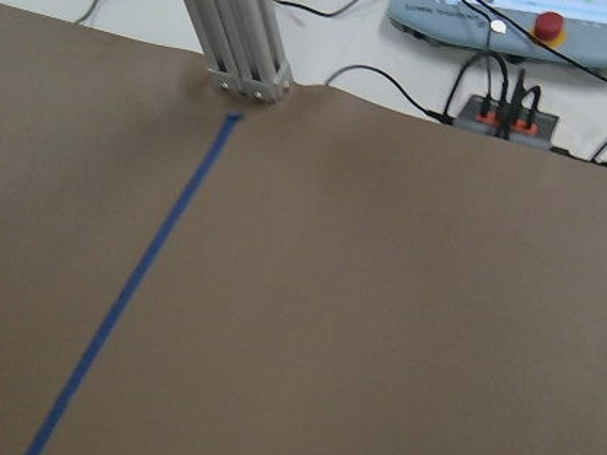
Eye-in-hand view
Does the camera see the point at x=124, y=125 from a shorter distance than the point at x=253, y=336? (Y/N)
Answer: N.
Judge whether the point at x=77, y=337 lies more than 20 cm away from the camera. (Y/N)
Answer: Y.
In this picture, how far from the camera is the point at x=96, y=159? Answer in centimetres. No need to be exact.
Answer: 59 cm.
In this picture, how far from the camera is the point at x=246, y=7? Answer in centimetres. No need to be exact.
Answer: 50 cm.
How far is the point at x=253, y=336 to the point at x=594, y=247? Answer in centimetres. No need to be exact.
Answer: 26 cm.
What's the camera's distance to the point at x=594, y=247? Answer in centimetres. No need to be exact.
Answer: 48 cm.
distance from camera to the point at x=73, y=291? Answer in centimetres. No need to be exact.
Answer: 53 cm.
